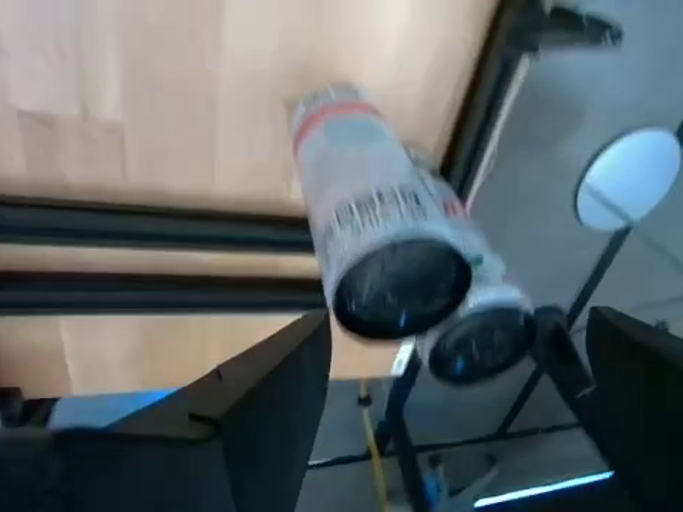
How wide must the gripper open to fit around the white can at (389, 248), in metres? 0.052 m
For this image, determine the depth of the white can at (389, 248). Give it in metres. 0.167 m
